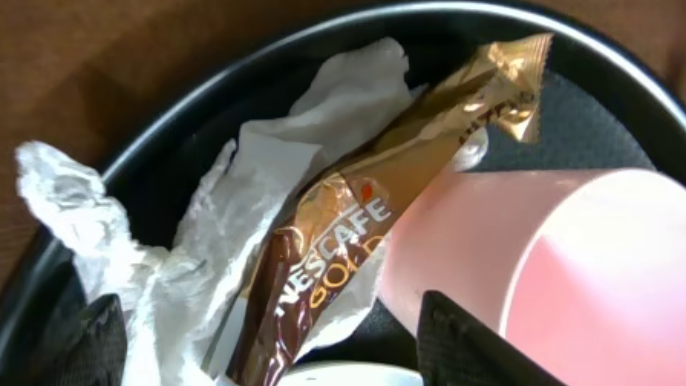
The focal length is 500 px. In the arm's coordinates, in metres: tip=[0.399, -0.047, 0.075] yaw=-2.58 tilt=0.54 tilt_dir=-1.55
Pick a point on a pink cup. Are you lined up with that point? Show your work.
Pink cup: at (574, 256)
Going straight down, the gripper lands at: (225, 266)
Error right in the picture ≈ 0.113 m
Error up in the picture ≈ -0.003 m
Picture right, in the arm's axes = (cos(yaw), sin(yaw)) = (cos(-2.58), sin(-2.58)) = (-0.846, -0.533)
Picture up, in the arm's axes = (-sin(yaw), cos(yaw)) = (0.533, -0.846)
Move = error right * picture right + error up * picture up = 0.113 * (-0.846, -0.533) + (-0.003) * (0.533, -0.846) = (-0.097, -0.058) m
Goal = tip + move = (0.399, -0.047) + (-0.097, -0.058) = (0.302, -0.105) m
Length of the move = sqrt((-0.097)^2 + (-0.058)^2) = 0.113 m
Lined up (within 0.02 m)? 0.113 >= 0.02, so no
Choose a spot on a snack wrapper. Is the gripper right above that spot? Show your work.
Snack wrapper: at (351, 204)
Going straight down, the gripper lands at: (225, 266)
Error right in the picture ≈ 0.037 m
Error up in the picture ≈ 0.016 m
Picture right, in the arm's axes = (cos(yaw), sin(yaw)) = (cos(-2.58), sin(-2.58)) = (-0.846, -0.533)
Picture up, in the arm's axes = (-sin(yaw), cos(yaw)) = (0.533, -0.846)
Move = error right * picture right + error up * picture up = 0.037 * (-0.846, -0.533) + 0.016 * (0.533, -0.846) = (-0.023, -0.033) m
Goal = tip + move = (0.399, -0.047) + (-0.023, -0.033) = (0.376, -0.080) m
Length of the move = sqrt((-0.023)^2 + (-0.033)^2) = 0.040 m
Lined up (within 0.02 m)? 0.040 >= 0.02, so no
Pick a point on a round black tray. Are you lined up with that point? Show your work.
Round black tray: at (602, 88)
Going straight down, the gripper lands at: (225, 266)
Error right in the picture ≈ 0.181 m
Error up in the picture ≈ 0.060 m
Picture right, in the arm's axes = (cos(yaw), sin(yaw)) = (cos(-2.58), sin(-2.58)) = (-0.846, -0.533)
Picture up, in the arm's axes = (-sin(yaw), cos(yaw)) = (0.533, -0.846)
Move = error right * picture right + error up * picture up = 0.181 * (-0.846, -0.533) + 0.060 * (0.533, -0.846) = (-0.121, -0.147) m
Goal = tip + move = (0.399, -0.047) + (-0.121, -0.147) = (0.278, -0.194) m
Length of the move = sqrt((-0.121)^2 + (-0.147)^2) = 0.190 m
Lined up (within 0.02 m)? 0.190 >= 0.02, so no
